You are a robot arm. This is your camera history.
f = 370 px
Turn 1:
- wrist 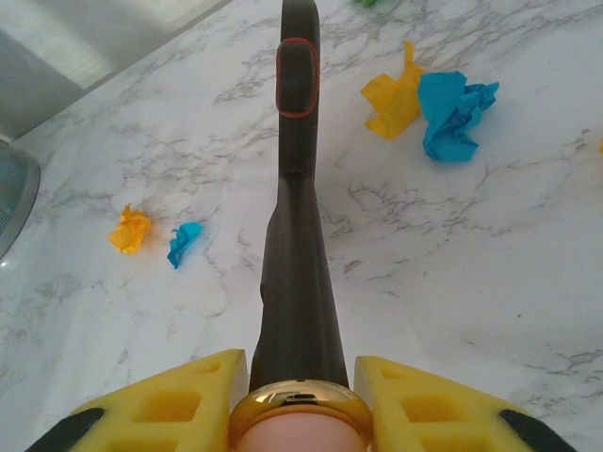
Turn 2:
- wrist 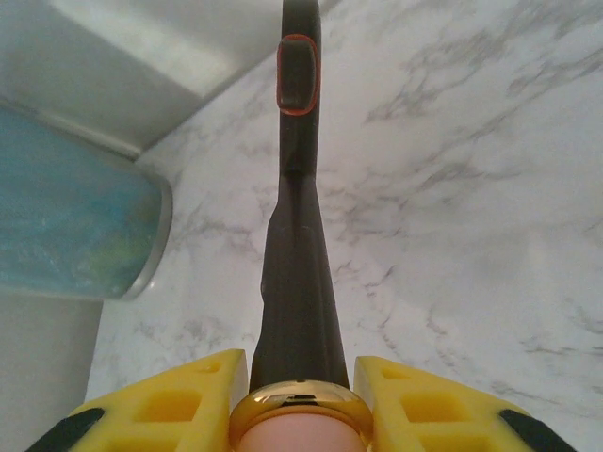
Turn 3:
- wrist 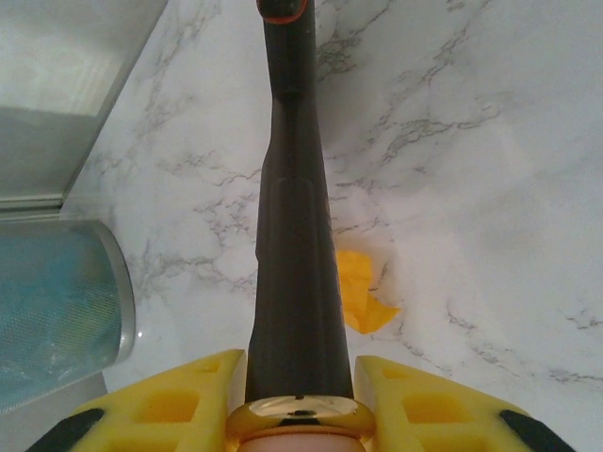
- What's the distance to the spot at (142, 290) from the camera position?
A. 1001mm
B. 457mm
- B
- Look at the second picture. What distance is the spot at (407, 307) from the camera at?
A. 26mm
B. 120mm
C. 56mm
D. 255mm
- D
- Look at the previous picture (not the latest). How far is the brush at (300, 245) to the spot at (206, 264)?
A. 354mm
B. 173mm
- A
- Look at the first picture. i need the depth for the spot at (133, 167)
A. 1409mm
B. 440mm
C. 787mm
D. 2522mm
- B
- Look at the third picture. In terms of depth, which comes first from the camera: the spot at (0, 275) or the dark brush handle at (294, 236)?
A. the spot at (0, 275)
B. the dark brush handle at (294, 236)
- B
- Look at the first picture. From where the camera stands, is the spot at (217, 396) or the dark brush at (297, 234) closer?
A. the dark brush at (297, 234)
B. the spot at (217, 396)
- B
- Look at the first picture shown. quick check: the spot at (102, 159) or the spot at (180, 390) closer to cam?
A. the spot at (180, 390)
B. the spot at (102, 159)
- A
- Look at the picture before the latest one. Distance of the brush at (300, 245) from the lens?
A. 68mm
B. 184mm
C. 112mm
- C
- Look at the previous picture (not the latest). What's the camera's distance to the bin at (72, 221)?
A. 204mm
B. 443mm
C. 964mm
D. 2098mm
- B
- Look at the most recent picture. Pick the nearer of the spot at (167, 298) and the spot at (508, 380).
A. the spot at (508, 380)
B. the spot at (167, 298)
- A
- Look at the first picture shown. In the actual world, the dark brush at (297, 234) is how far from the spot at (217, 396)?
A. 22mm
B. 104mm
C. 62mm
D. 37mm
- C
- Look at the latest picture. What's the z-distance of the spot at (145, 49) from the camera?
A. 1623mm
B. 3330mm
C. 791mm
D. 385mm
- D
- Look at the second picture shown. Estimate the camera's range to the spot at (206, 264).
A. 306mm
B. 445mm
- B
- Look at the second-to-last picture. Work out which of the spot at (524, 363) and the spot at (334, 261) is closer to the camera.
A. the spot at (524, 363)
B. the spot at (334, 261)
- A
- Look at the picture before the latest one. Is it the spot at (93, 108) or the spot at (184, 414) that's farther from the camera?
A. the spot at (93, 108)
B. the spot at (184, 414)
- A
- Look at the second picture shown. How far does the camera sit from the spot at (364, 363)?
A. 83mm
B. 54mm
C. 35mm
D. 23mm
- A
